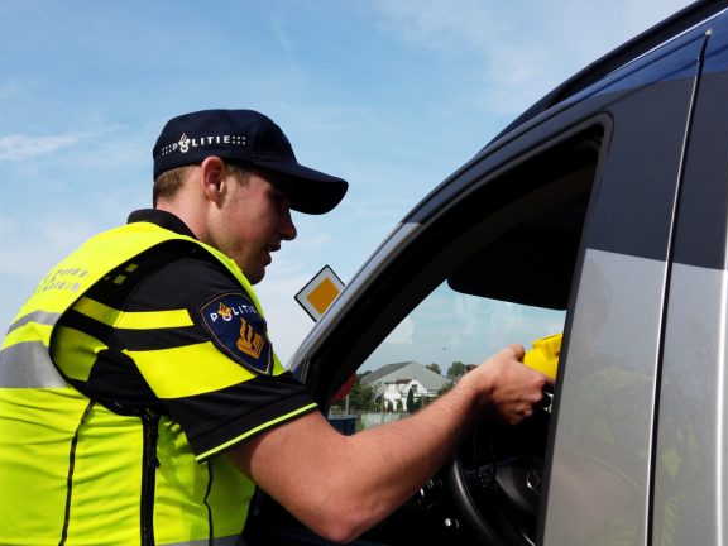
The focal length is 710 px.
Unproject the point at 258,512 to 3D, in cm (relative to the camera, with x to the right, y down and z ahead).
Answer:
(-25, 58, 173)

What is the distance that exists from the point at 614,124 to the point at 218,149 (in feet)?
3.09

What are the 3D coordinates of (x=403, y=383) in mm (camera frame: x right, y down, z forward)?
(103, 285, 1839)

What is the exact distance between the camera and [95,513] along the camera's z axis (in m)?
1.31

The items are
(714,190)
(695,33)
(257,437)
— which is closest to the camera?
(714,190)

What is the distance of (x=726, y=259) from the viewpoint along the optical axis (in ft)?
2.70

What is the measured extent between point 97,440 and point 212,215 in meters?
0.59

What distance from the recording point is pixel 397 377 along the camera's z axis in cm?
186

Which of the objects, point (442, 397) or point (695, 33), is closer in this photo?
point (695, 33)

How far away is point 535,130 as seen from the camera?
4.30 ft

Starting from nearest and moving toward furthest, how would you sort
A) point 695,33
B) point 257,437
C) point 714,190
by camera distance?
point 714,190 → point 695,33 → point 257,437

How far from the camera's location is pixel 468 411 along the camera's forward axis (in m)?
1.33

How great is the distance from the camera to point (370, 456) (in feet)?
4.10

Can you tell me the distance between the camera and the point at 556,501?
0.96 metres

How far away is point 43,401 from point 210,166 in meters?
0.64

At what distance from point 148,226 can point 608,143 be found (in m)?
0.96

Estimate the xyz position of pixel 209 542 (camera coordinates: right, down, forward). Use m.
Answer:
(-0.30, 0.51, 1.37)

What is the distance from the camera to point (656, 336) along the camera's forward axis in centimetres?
88

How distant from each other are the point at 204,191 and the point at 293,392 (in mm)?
648

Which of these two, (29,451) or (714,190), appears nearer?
(714,190)

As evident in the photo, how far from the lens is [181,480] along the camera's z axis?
1343 mm

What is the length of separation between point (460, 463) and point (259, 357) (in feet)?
2.27

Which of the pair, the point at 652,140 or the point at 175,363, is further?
the point at 175,363
